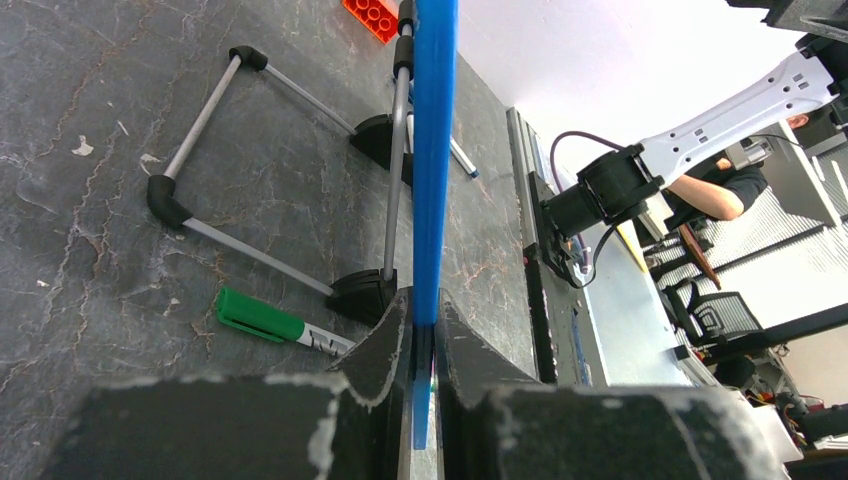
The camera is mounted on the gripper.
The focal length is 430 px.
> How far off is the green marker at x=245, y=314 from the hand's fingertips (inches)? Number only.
3.6
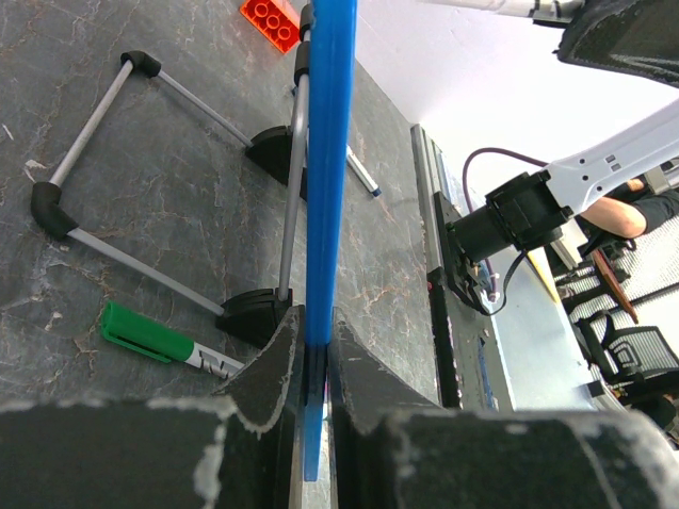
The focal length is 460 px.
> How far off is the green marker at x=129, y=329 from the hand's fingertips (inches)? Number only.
3.6
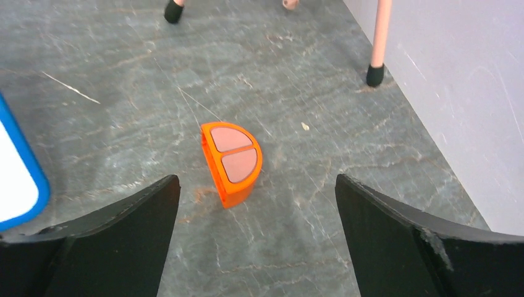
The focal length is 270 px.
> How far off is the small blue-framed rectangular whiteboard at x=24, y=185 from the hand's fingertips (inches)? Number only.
5.6
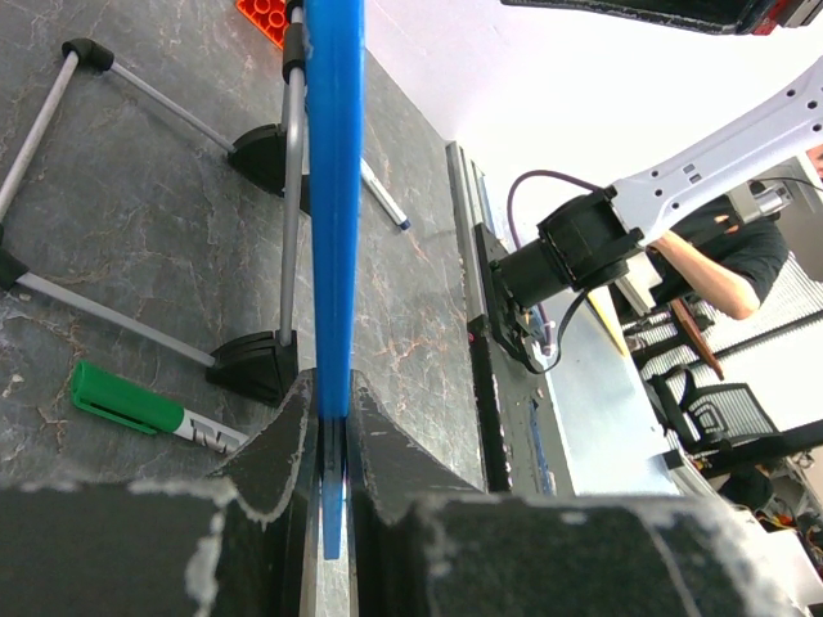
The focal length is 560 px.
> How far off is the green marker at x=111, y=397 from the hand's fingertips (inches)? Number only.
3.5
